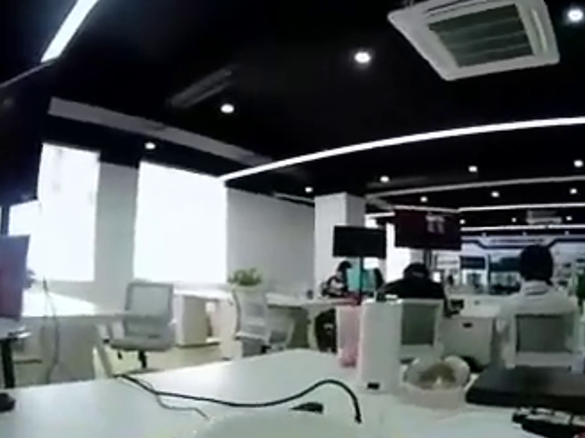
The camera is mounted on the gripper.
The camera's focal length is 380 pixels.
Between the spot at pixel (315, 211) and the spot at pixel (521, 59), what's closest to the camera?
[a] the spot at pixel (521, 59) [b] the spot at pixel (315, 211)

a

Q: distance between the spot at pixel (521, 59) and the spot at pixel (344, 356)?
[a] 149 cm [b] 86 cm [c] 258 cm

c

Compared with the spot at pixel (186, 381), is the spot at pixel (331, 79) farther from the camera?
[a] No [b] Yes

b

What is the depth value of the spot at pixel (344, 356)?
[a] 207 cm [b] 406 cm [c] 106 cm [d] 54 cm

c

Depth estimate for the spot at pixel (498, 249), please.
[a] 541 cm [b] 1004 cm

a

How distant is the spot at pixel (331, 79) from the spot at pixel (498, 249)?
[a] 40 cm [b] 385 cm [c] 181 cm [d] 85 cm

b

